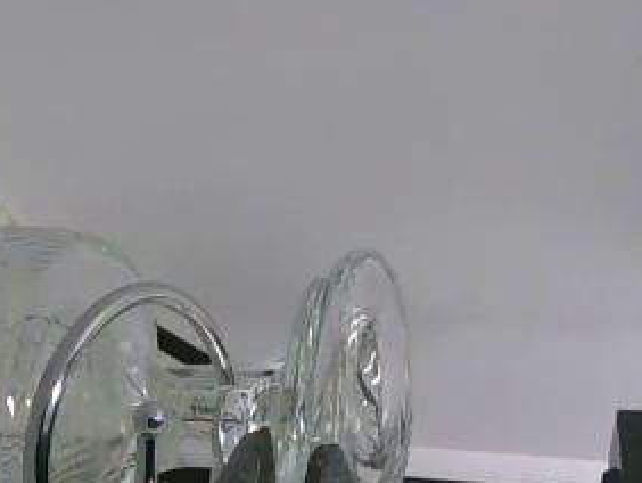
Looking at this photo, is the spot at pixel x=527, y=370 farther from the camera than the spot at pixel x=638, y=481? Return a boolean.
true
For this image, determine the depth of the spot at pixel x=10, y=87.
It's about 52.8 centimeters away.
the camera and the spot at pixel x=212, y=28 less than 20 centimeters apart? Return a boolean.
false
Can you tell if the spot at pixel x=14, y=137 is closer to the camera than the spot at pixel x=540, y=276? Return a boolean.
true
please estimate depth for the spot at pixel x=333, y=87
Estimated at 50.4 centimeters.
